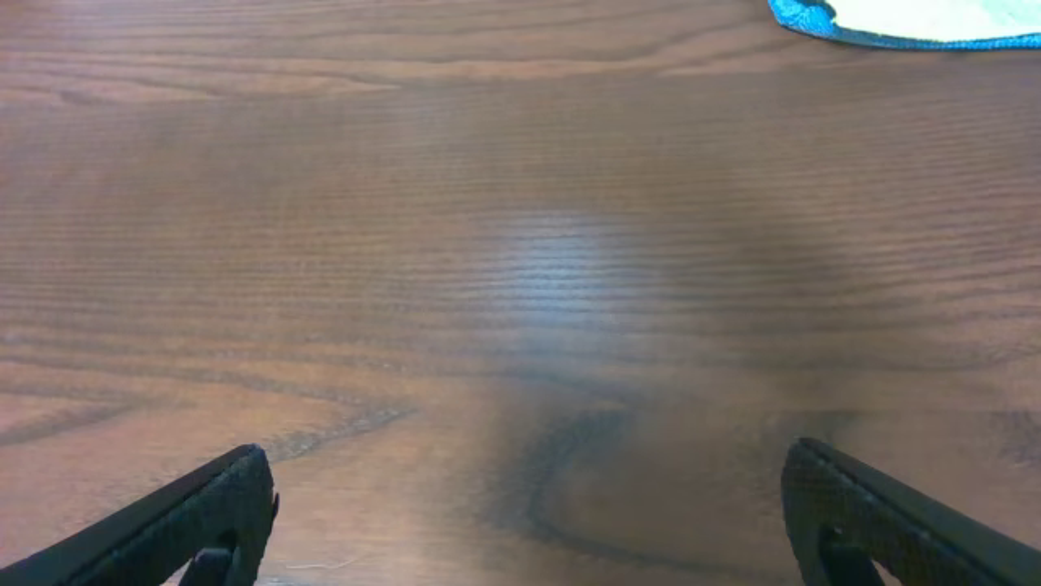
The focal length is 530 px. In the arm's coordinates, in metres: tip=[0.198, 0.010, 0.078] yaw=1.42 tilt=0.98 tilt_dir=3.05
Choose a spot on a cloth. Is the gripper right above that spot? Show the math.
Cloth: pixel (934, 25)
Going straight down, the gripper lands at: (540, 542)
Offset right in the picture ≈ 0.203 m
Offset up in the picture ≈ 0.234 m
Picture right, in the arm's axes = (cos(yaw), sin(yaw)) = (cos(1.42), sin(1.42)) = (0.150, 0.989)
Picture up, in the arm's axes = (-sin(yaw), cos(yaw)) = (-0.989, 0.150)
Move = offset right * picture right + offset up * picture up = 0.203 * (0.150, 0.989) + 0.234 * (-0.989, 0.150) = (-0.201, 0.236) m
Goal = tip + move = (0.198, 0.010) + (-0.201, 0.236) = (-0.003, 0.246) m
Length of the move = sqrt((-0.201)^2 + 0.236^2) = 0.310 m
Lined up (within 0.02 m)? 0.310 >= 0.02, so no
